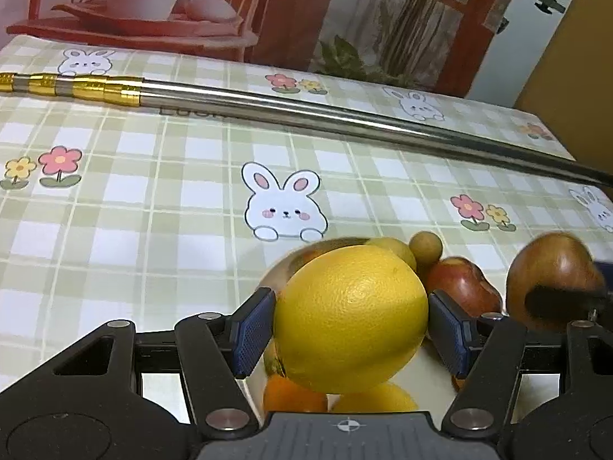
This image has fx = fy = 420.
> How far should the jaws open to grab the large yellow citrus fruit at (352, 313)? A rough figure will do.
Just about 51 millimeters.
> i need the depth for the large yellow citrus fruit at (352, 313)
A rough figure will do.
Looks like 122 millimeters.
